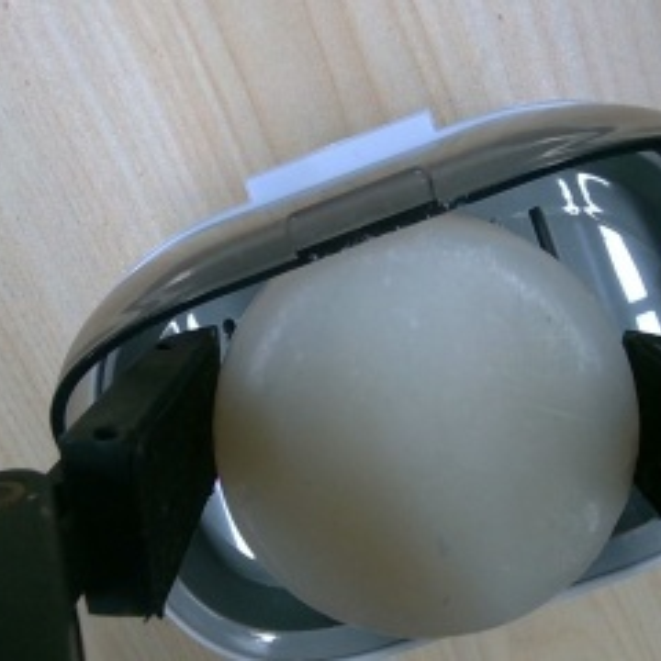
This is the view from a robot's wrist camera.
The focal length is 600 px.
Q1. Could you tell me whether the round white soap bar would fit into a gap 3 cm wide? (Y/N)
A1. N.

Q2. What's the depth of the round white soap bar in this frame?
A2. 7.7 cm.

